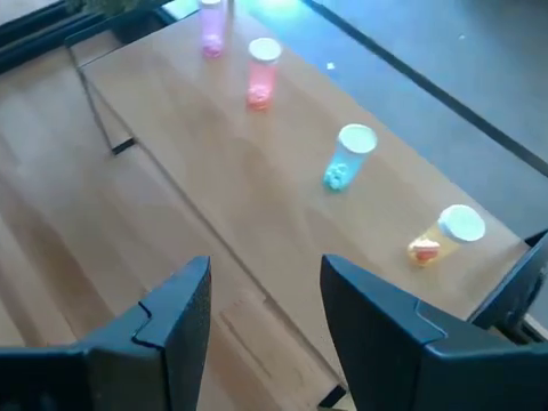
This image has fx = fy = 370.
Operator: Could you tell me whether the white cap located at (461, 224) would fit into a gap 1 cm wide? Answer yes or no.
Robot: No.
